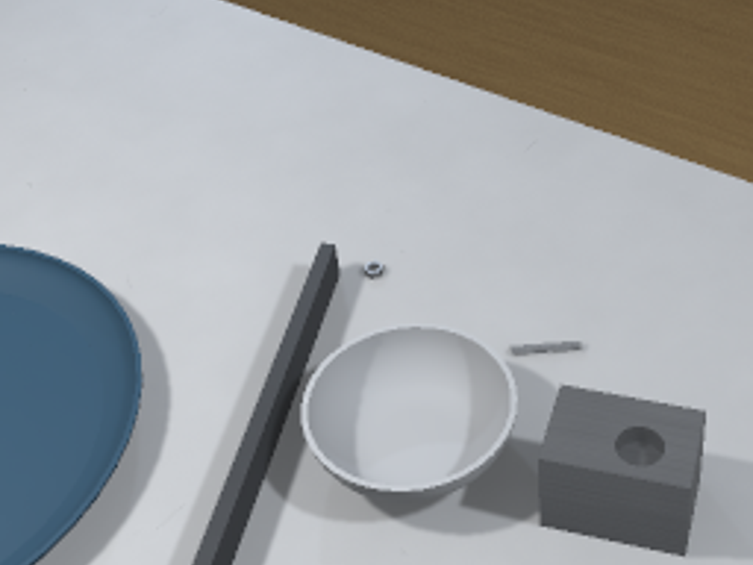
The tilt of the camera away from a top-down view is 46°.
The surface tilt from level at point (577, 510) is 90°.
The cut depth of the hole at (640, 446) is 1.1cm.
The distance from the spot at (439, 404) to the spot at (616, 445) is 11.3cm.
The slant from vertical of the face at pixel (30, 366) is 90°.
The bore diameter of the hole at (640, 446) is 2.2cm.
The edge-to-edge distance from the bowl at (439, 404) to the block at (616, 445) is 2.0cm.
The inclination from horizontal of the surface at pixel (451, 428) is 2°.
